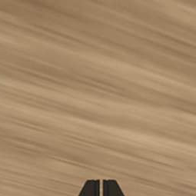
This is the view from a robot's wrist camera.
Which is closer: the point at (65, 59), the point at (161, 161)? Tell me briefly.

The point at (65, 59) sits closer.

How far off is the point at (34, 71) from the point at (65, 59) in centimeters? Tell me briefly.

Approximately 1.6 cm.

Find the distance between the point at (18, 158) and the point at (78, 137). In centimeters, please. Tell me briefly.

They're about 3.8 cm apart.

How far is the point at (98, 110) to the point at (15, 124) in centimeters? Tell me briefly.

It comes to 4.4 cm.

